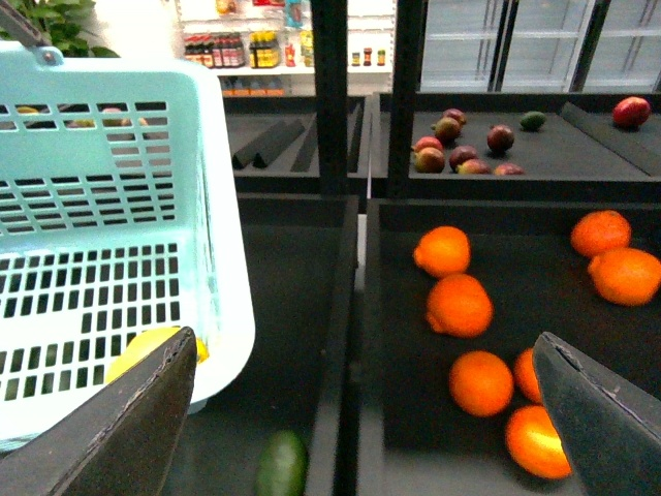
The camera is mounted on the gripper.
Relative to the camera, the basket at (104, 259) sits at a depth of 0.441 m.
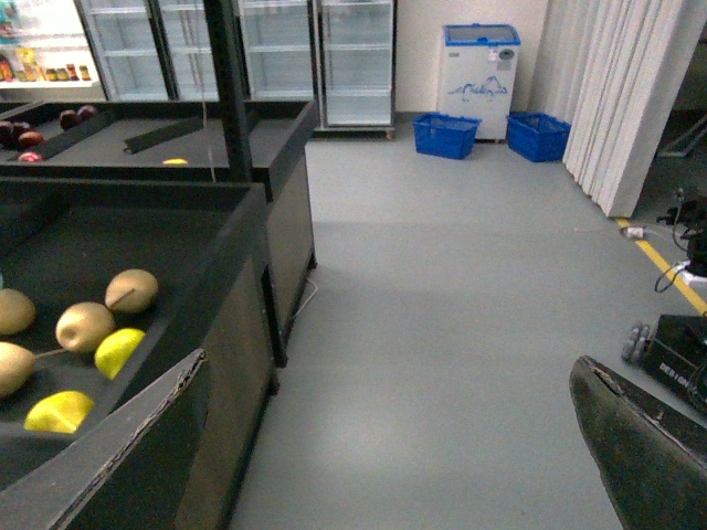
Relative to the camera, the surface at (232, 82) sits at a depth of 0.978 m.
